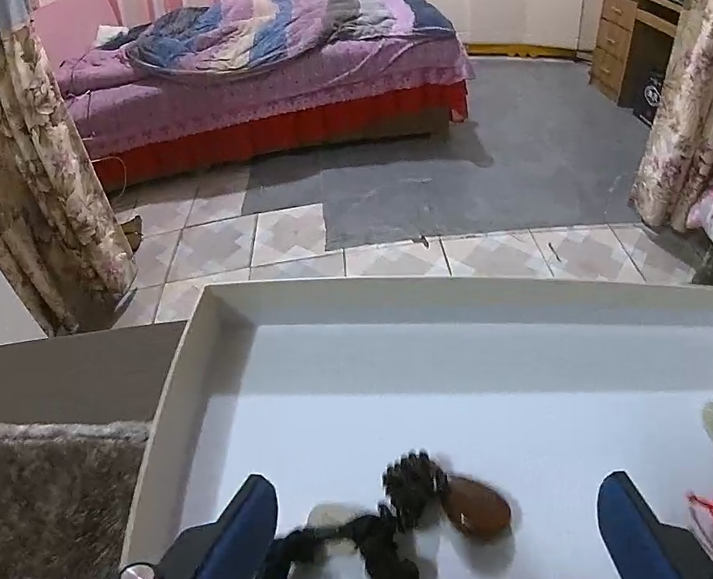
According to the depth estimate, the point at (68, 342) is thirty centimetres from the camera.
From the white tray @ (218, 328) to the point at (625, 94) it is two hundred eighty-three centimetres.
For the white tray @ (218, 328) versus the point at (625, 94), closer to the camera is the white tray @ (218, 328).
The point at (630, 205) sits one hundred sixty centimetres from the camera.
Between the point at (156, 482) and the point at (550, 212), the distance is one hundred sixty-four centimetres.
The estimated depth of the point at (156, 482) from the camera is nineteen centimetres.
